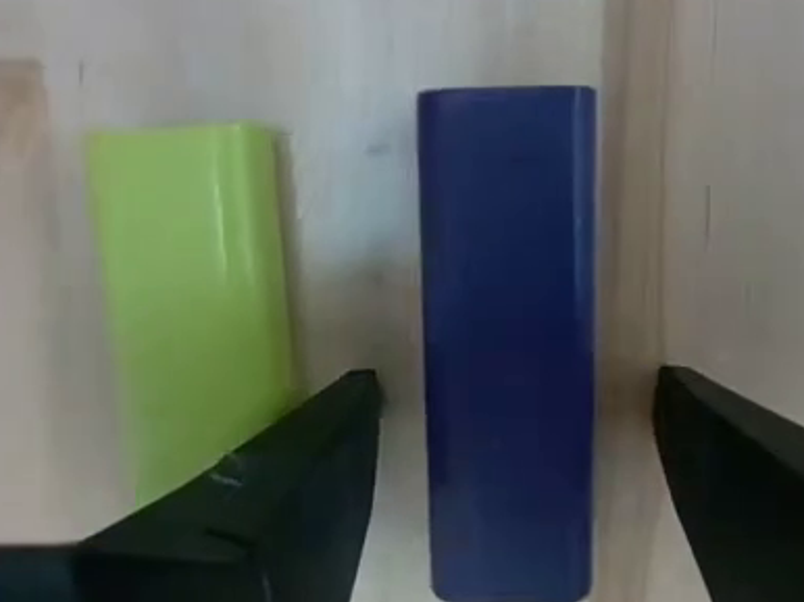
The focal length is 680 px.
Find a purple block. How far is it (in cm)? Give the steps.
Pixel: (507, 336)
Edge pixels: (423, 345), (592, 345)
Apparent span = 592 - 423 = 169 px
Real span ≈ 2.3 cm
Distance from the camera = focal length * real span / apparent span = 680 * 2.3 / 169 = 9.3 cm
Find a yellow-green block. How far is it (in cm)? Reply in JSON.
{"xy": [196, 294], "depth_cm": 9.5}
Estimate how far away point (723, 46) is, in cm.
10.2
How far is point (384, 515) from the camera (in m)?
0.114
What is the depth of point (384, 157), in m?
0.105
